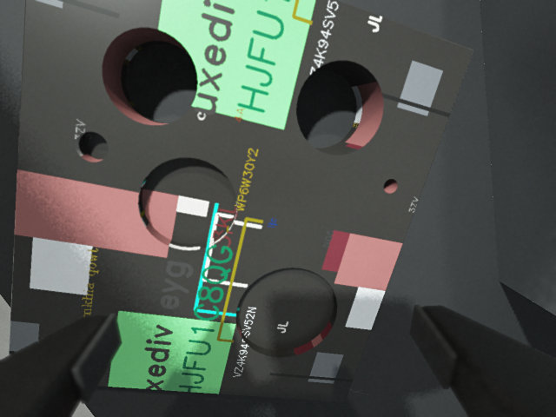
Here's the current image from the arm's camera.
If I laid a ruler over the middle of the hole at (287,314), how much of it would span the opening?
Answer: 0.047 meters
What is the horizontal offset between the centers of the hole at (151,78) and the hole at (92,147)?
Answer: 0.032 meters
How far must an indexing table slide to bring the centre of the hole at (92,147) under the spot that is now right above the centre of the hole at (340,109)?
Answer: 0.092 meters
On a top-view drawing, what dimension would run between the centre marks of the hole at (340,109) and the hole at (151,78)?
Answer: 0.070 meters
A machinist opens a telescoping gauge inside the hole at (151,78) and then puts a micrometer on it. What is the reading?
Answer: 0.031 meters
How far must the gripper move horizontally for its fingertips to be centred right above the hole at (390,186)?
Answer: 0.063 meters
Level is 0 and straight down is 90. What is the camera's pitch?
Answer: 71°
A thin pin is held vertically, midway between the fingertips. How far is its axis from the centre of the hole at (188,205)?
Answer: 0.025 meters
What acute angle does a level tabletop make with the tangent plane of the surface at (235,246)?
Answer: 0°
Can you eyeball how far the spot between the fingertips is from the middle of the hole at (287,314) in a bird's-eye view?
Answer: 0.047 meters
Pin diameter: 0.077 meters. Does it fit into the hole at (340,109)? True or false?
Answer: False
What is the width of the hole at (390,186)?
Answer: 0.006 meters
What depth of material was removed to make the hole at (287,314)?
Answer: 0.005 meters
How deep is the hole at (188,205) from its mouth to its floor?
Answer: 0.006 meters
